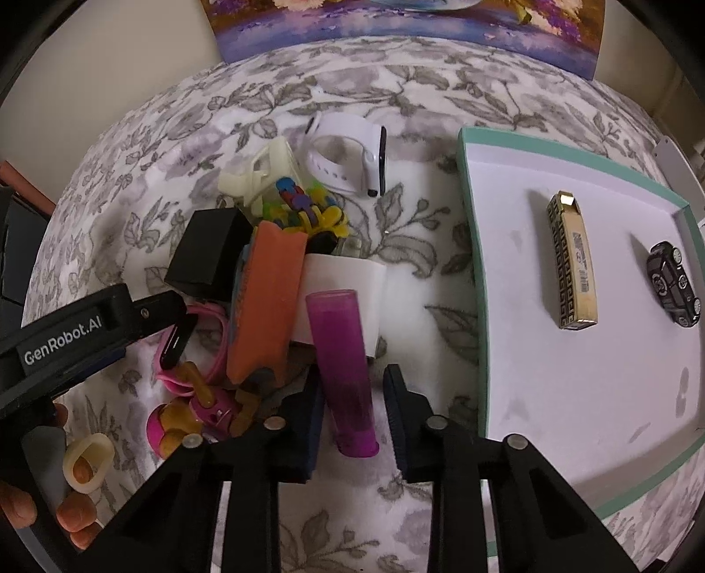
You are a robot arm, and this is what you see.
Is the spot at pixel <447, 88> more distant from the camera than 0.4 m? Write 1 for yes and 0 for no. 0
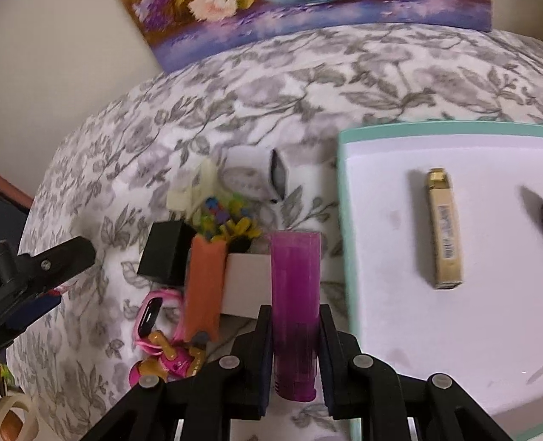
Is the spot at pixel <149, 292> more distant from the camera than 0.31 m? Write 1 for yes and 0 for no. 0
